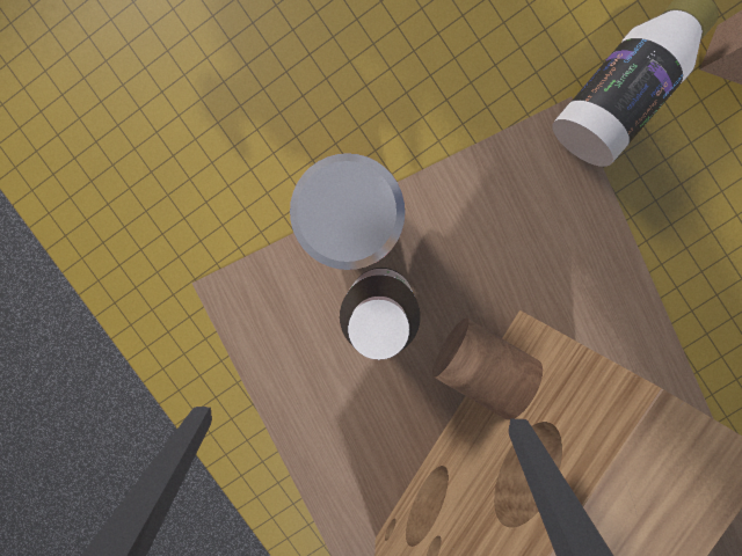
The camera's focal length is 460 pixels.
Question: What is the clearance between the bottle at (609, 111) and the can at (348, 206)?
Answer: 11.9 cm

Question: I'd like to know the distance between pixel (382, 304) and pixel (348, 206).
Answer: 5.1 cm

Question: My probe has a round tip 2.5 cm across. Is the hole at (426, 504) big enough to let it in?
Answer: Yes

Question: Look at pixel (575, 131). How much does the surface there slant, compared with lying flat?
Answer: 90 deg

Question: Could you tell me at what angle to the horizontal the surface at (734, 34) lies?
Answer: 90 deg

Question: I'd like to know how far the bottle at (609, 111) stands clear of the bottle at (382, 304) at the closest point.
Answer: 14.6 cm

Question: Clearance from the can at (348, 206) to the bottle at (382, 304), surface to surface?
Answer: 0.9 cm

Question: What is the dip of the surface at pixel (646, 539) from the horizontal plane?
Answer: 0 deg

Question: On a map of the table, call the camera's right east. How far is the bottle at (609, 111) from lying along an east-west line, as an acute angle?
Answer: 50 deg

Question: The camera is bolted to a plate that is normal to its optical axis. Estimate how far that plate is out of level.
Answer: 5 deg

